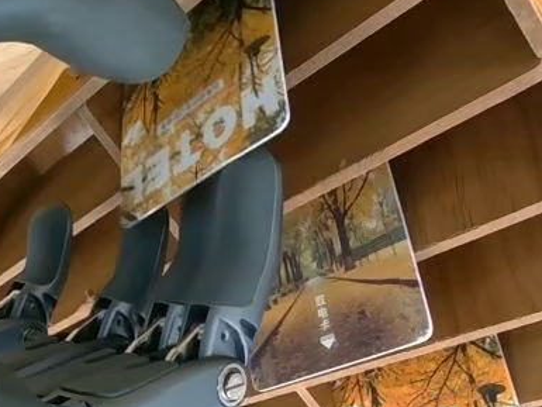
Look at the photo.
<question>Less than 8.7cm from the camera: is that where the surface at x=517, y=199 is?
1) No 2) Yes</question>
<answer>1)</answer>
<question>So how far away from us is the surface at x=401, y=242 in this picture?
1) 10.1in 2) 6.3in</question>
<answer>2)</answer>
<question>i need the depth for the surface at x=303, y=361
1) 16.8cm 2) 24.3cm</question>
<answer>1)</answer>
